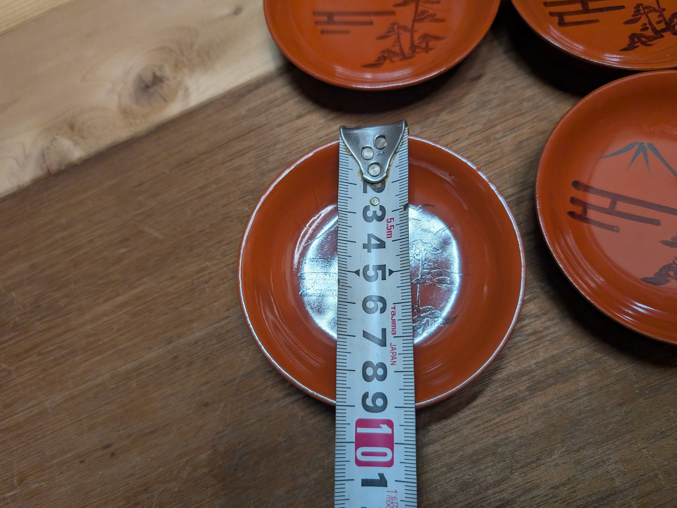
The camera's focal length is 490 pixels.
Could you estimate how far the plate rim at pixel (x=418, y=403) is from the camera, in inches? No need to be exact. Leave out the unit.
6

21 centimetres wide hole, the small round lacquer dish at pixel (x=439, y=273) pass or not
yep

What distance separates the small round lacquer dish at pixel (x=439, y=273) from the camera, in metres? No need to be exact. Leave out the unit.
0.17

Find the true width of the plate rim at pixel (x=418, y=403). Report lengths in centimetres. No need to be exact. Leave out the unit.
9

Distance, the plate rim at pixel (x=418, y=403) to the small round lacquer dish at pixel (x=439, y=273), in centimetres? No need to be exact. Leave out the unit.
5

